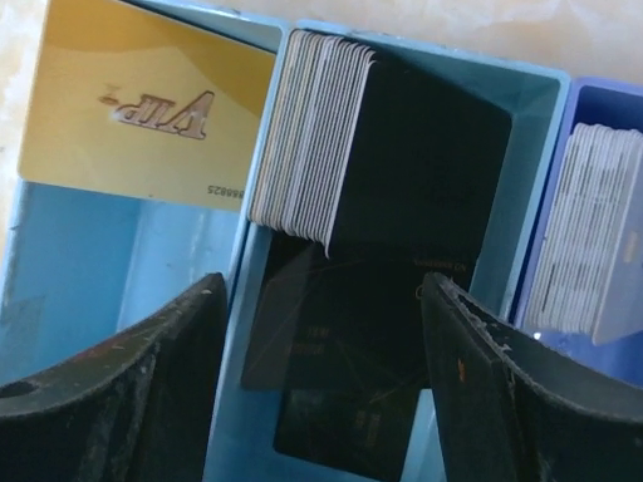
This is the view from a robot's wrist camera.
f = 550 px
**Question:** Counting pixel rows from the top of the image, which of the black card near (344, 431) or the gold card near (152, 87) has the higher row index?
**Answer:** the black card

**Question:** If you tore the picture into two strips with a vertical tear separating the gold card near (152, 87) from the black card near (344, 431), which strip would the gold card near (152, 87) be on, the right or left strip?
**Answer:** left

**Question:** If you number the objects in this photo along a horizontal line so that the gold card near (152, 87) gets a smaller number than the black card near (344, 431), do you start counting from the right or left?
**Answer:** left

